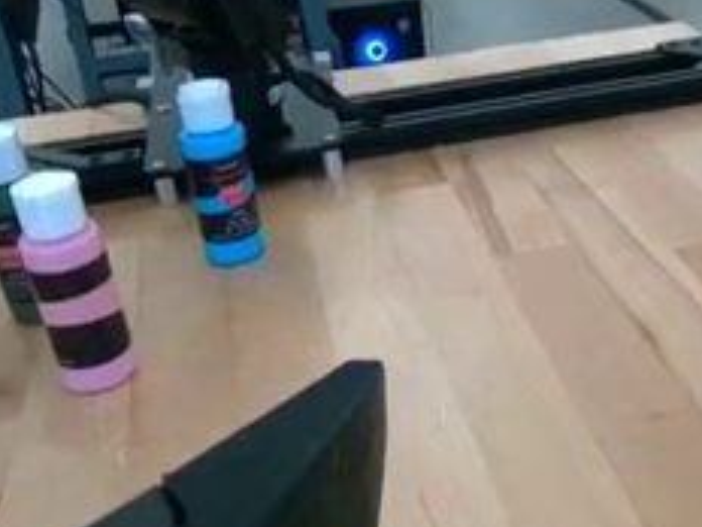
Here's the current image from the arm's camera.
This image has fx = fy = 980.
The distance from the camera to pixel (646, 177) exceeds that to pixel (561, 437) by twenty centimetres.
Of pixel (694, 1) and pixel (155, 122), the one with the larger depth is pixel (694, 1).
In this image, the depth of pixel (621, 216) is roughly fifty-six centimetres.
The 3D distance between pixel (561, 437) and pixel (7, 395) comes to twenty-six centimetres.
From the lens, pixel (521, 261) is about fifty-three centimetres away.
Measured from the camera, pixel (7, 395) is forty-nine centimetres away.
